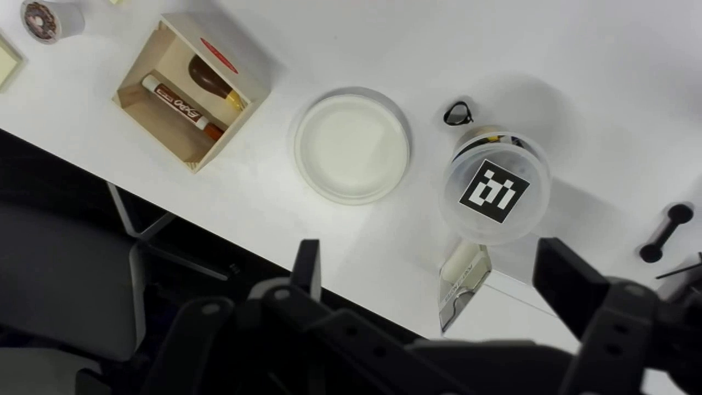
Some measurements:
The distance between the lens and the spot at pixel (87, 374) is 95.0 cm.
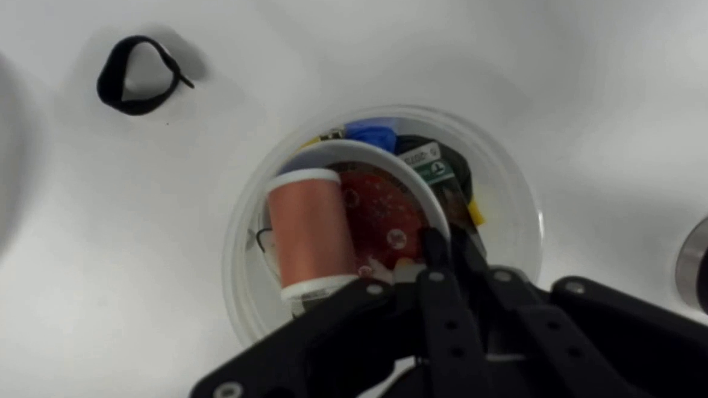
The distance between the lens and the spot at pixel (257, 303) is 22.0 cm.
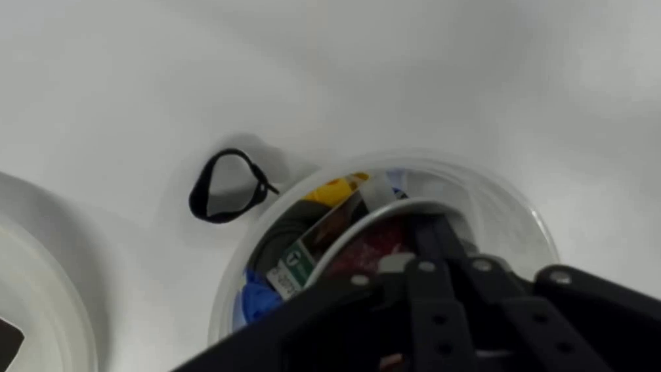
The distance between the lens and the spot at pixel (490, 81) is 22.5 cm.
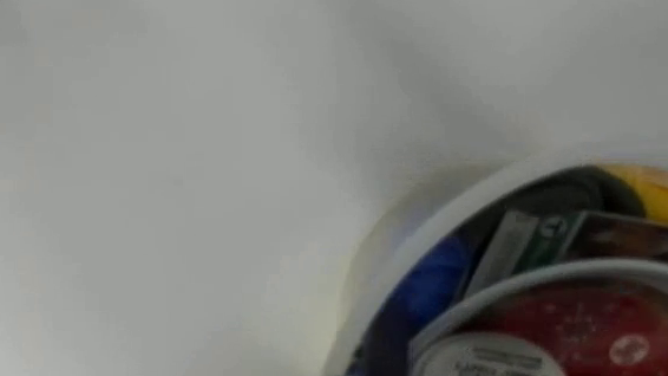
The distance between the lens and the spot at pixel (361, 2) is 20.6 cm.
